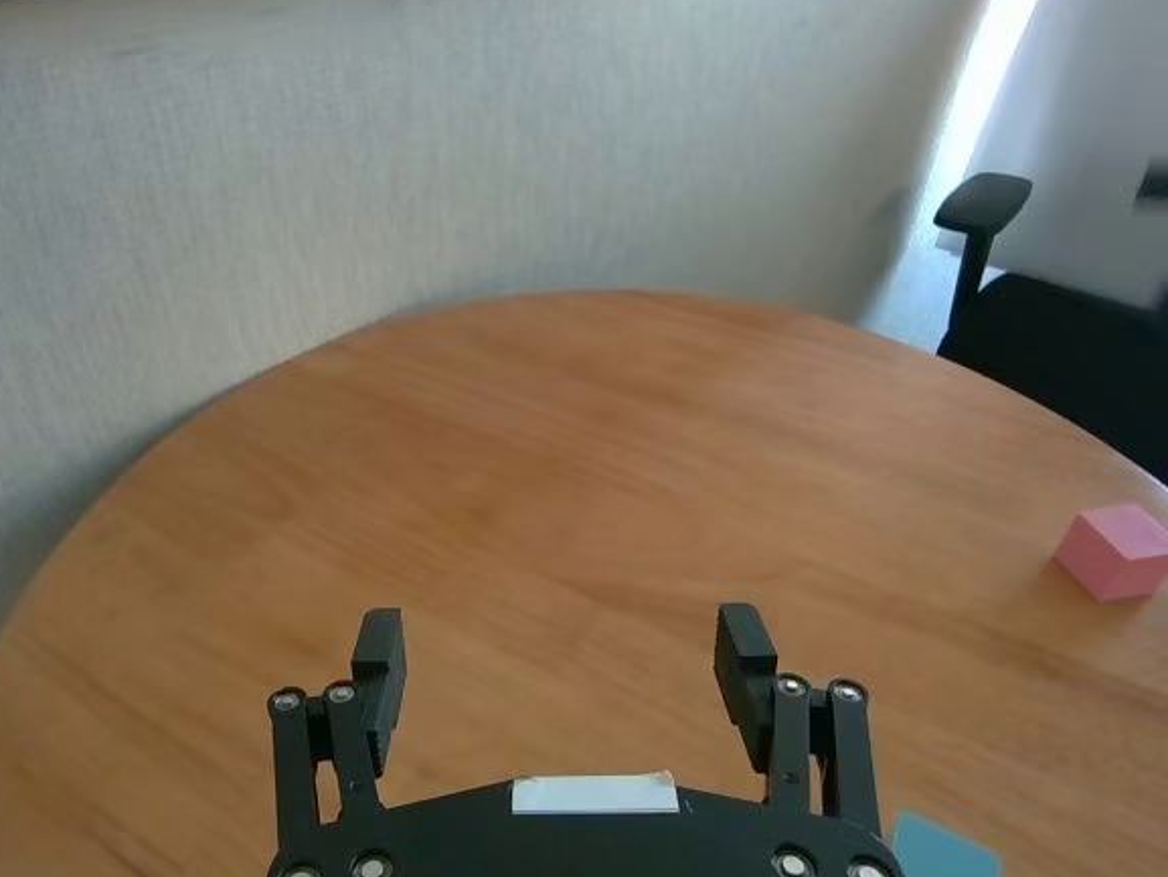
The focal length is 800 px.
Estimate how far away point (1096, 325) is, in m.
1.179
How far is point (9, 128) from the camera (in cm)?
36.8
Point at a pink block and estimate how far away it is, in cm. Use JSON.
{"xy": [1116, 543], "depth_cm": 35.1}
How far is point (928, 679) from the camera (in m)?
0.334
